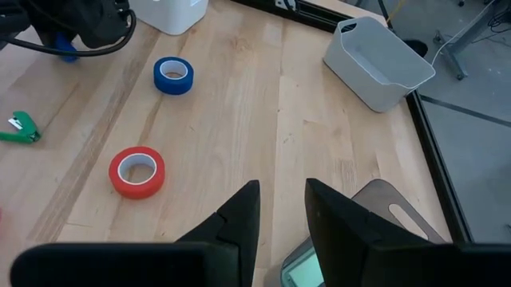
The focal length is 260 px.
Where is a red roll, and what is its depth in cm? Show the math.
Position in the image: (137, 155)
Endpoints: (136, 147), (136, 198)
Apparent size = 198 - 147 = 51 px
Real size ≈ 6.3 cm
Depth = focal length × real size / apparent size = 260 × 6.3 / 51 = 32.1 cm
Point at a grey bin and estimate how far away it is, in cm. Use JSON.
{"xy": [375, 63], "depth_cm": 59.7}
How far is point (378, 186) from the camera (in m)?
0.33
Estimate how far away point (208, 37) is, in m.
0.51
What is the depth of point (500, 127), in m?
2.23
